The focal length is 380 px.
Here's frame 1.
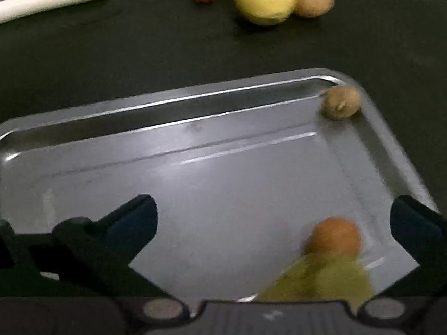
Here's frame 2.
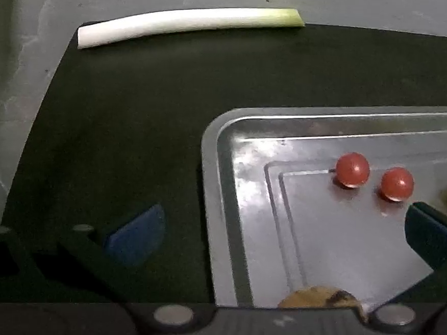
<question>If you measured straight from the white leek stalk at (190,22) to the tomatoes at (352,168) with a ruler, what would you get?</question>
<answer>About 219 millimeters, straight-line.</answer>
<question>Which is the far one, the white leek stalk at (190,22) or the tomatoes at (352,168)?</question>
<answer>The white leek stalk.</answer>
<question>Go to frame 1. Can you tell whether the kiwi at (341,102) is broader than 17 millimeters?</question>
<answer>yep</answer>
